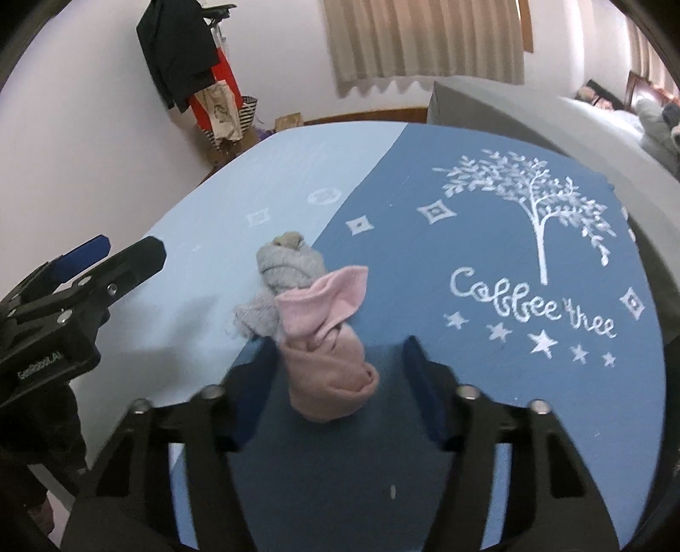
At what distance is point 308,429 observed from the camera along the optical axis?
0.110 meters

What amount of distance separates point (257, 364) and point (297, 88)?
6.868 ft

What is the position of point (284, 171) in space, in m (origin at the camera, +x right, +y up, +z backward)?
(-0.071, 0.135, -0.303)

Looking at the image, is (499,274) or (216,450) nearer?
(216,450)

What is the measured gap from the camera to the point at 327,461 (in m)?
0.098

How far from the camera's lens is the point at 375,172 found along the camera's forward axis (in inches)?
10.18

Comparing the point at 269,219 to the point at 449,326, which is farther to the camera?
the point at 269,219

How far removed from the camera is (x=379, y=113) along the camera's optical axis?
1701mm

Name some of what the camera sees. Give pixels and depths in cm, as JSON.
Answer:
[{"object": "rolled pink sock", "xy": [327, 352], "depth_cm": 10.6}, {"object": "small scrap", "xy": [393, 491], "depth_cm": 8.3}, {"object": "crumpled grey sock", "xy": [284, 276], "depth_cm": 13.2}, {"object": "blue cloth-covered table", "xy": [488, 237], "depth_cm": 17.0}]

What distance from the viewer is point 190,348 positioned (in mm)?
152

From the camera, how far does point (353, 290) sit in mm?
118

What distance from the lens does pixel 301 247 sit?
144mm

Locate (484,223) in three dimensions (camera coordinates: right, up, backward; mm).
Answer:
(113, 44, -181)

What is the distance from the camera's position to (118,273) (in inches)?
3.18

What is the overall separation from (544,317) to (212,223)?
30.5 cm

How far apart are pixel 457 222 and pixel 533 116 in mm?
787

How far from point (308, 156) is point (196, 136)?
4.698 ft

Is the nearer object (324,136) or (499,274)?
(499,274)
